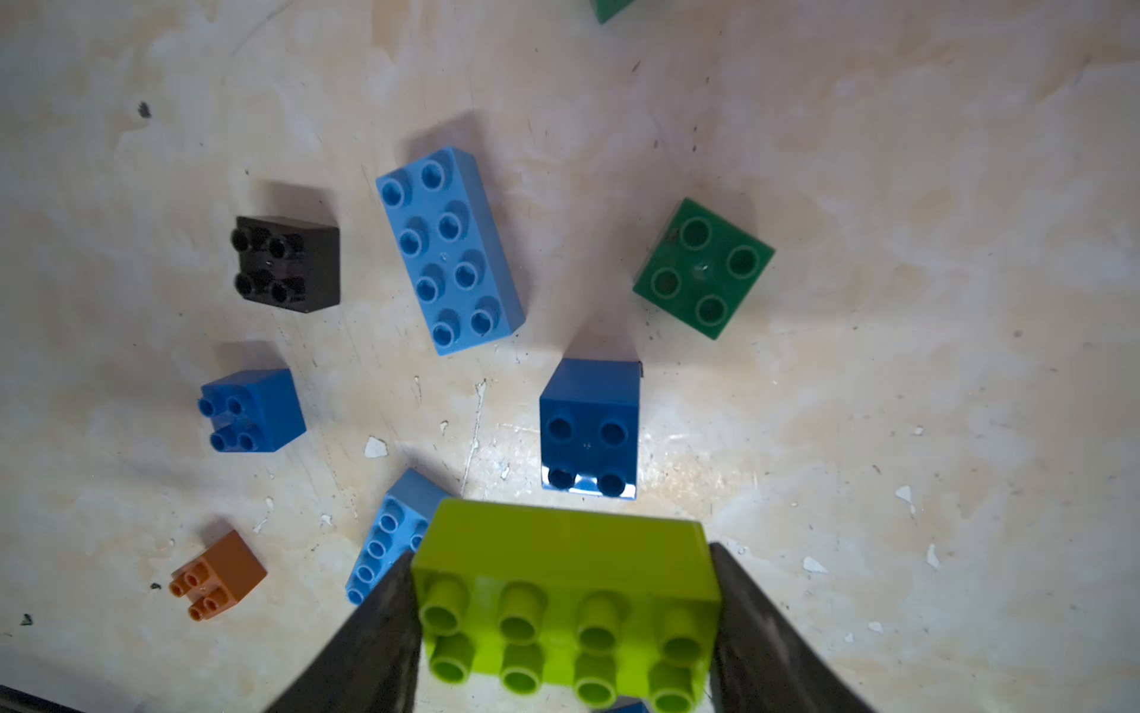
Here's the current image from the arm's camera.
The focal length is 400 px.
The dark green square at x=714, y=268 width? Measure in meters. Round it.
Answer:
about 0.03m
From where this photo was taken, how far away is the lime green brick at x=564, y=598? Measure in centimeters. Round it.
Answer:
about 8cm
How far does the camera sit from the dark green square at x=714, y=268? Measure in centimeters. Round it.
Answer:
about 13cm
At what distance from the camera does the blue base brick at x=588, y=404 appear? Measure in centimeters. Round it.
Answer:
about 13cm
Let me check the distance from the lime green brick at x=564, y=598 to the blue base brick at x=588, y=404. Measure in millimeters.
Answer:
about 54mm
